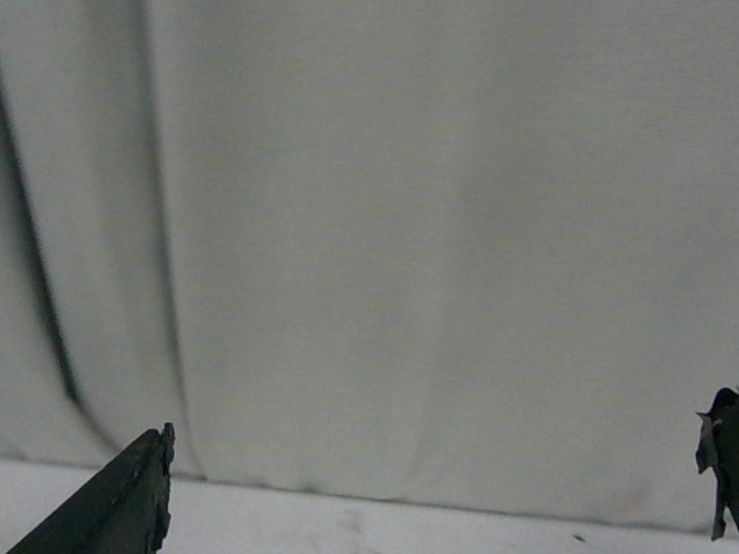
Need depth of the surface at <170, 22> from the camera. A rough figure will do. Depth: 24 cm.
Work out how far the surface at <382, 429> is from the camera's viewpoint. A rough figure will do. Depth: 38 cm.
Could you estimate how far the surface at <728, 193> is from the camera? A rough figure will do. Estimated at 26 cm.
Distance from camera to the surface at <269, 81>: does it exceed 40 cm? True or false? false
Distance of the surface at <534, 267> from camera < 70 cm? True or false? true
